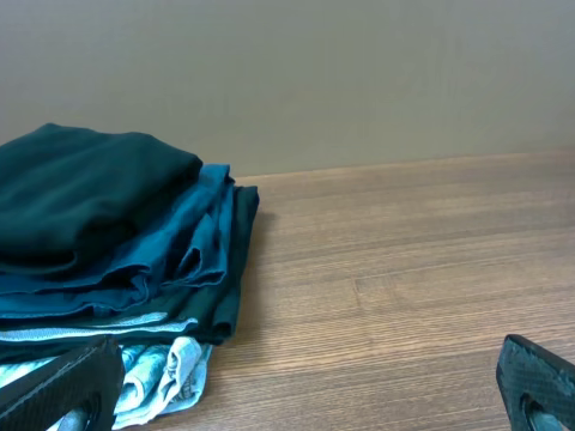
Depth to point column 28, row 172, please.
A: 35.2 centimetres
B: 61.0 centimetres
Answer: A
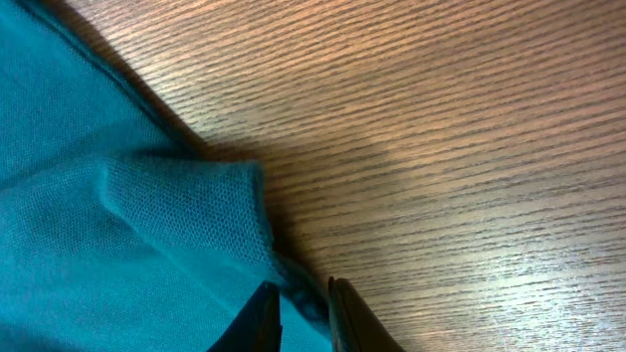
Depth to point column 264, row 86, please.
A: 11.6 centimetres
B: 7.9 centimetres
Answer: A
